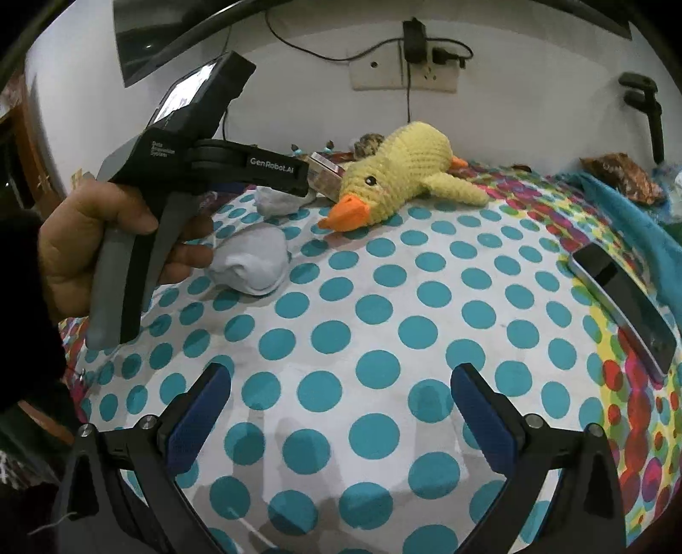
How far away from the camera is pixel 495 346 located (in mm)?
136

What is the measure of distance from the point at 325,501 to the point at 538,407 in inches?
4.76

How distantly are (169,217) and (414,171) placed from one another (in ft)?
0.70

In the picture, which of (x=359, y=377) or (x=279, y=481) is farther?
(x=359, y=377)

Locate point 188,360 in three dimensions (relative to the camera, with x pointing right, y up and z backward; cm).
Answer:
(-10.6, -4.9, -15.7)

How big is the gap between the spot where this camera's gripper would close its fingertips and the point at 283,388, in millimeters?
39

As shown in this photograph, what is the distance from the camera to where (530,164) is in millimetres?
319

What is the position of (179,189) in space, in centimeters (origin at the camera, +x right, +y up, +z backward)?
(-8.8, 5.5, -11.7)

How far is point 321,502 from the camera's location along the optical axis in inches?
3.62

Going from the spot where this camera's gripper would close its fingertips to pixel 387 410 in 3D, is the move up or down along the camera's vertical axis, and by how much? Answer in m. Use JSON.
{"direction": "down", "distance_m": 0.025}

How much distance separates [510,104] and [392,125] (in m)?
0.20

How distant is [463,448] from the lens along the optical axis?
100 millimetres

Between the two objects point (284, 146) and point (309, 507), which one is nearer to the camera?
point (309, 507)

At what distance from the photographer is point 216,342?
165mm

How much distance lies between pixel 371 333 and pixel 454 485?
0.330ft

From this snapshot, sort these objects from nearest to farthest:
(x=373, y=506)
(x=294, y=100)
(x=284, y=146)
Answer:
(x=373, y=506) → (x=294, y=100) → (x=284, y=146)

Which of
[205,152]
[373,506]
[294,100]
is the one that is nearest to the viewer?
[373,506]

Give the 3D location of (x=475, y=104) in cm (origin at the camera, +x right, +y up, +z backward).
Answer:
(20.9, 28.7, -29.0)

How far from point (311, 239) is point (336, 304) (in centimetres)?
8.4

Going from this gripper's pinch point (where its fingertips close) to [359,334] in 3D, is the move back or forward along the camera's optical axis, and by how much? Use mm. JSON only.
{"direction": "forward", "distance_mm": 29}

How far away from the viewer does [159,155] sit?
94mm

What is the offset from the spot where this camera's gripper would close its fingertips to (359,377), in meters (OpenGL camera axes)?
(0.009, -0.012, -0.008)

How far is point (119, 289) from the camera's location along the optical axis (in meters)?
0.11

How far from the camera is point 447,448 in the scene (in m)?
0.10

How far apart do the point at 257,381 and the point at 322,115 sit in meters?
0.44

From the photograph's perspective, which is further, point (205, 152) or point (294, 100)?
point (294, 100)

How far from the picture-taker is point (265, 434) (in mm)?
119
